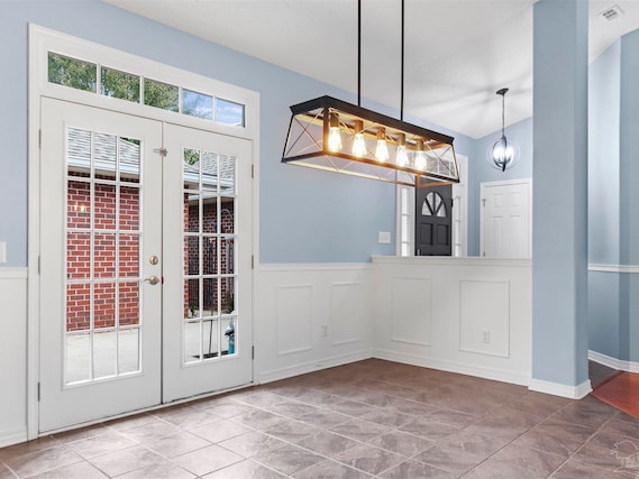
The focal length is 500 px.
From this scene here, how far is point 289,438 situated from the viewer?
2895mm

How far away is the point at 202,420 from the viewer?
3.20m

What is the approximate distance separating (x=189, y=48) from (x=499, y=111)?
4096 mm

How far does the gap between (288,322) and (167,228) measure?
1.41 meters

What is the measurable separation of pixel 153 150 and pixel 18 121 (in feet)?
2.74

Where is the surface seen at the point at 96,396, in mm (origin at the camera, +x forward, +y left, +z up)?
(3148, 1417, -997)

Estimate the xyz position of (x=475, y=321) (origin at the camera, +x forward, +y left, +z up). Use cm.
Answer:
(446, -139, -73)

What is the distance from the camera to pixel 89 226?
315cm

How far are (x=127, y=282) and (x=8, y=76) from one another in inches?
55.0

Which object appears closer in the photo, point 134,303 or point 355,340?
point 134,303

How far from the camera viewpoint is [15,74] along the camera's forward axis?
9.28 ft

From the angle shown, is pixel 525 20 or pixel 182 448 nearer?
pixel 182 448

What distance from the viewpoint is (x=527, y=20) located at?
411 centimetres

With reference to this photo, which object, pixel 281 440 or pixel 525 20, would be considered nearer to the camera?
pixel 281 440

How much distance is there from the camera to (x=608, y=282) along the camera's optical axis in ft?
15.9

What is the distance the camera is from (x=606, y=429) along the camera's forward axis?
3.07 metres

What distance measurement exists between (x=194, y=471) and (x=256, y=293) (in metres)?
1.79

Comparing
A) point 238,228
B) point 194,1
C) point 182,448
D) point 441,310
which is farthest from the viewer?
point 441,310

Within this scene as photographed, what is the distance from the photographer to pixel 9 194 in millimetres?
2814

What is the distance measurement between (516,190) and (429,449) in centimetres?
482

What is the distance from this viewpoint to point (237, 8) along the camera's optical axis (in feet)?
11.3

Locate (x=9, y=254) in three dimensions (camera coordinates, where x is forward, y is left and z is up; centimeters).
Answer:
(282, 176, -8)

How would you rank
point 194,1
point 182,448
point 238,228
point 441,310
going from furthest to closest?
point 441,310 → point 238,228 → point 194,1 → point 182,448
